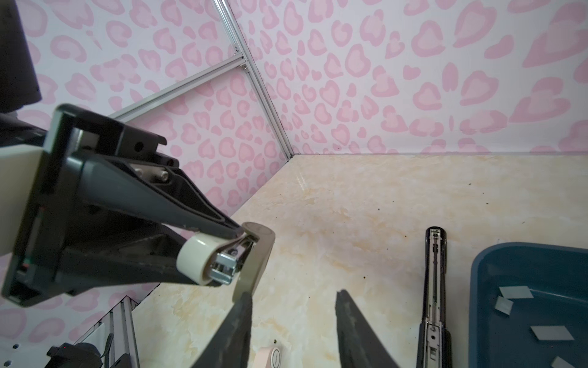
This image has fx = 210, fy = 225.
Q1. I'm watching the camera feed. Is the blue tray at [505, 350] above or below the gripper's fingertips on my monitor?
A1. below

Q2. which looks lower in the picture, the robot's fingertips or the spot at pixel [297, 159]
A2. the robot's fingertips

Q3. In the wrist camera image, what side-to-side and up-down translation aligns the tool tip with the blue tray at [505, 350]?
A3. right: 22.5 centimetres / down: 15.4 centimetres

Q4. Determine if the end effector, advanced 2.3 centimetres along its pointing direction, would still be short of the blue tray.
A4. yes

